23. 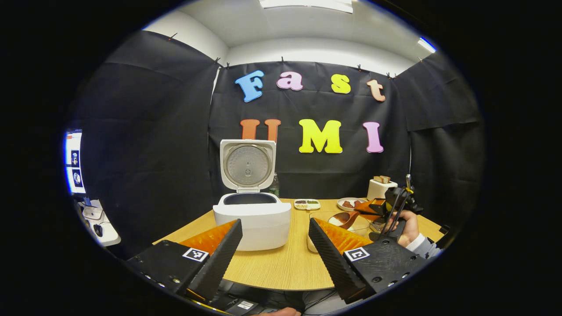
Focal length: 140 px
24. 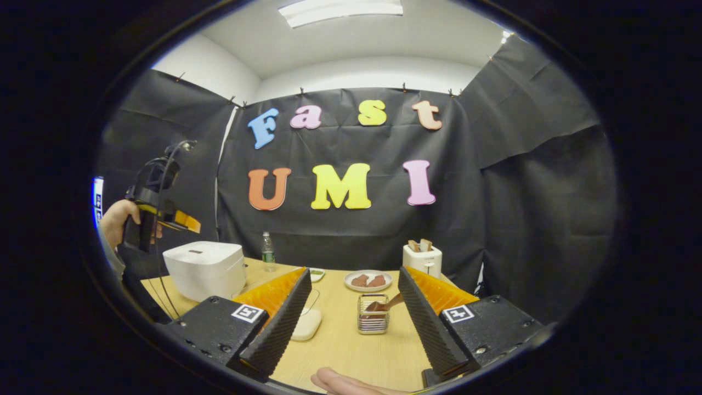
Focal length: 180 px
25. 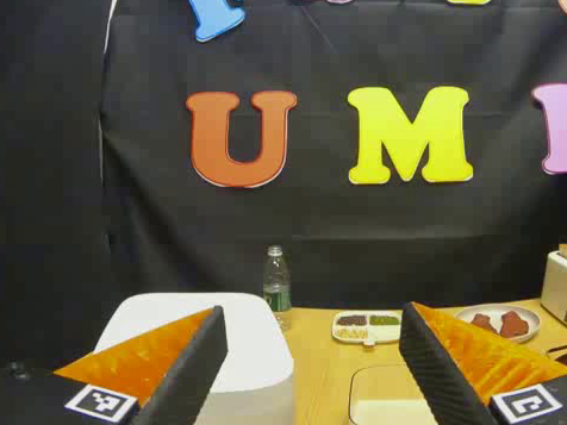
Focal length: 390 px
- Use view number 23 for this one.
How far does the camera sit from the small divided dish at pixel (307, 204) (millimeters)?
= 762
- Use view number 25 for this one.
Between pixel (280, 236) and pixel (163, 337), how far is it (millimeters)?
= 874
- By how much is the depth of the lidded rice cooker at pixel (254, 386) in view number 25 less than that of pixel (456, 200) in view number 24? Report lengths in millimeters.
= 598
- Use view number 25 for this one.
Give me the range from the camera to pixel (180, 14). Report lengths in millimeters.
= 965
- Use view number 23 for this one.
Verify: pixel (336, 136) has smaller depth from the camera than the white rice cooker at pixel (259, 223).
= no
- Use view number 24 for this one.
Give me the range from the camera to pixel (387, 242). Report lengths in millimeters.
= 959
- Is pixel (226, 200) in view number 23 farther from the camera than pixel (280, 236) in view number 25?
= no
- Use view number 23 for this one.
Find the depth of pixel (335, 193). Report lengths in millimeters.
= 1001
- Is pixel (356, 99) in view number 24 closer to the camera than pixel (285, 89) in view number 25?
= no
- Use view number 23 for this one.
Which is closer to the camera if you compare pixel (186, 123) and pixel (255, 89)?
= pixel (186, 123)
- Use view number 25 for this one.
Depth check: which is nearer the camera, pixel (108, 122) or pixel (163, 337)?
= pixel (163, 337)
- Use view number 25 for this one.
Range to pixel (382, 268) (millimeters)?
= 974
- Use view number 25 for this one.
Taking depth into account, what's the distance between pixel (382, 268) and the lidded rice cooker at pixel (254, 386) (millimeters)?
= 700
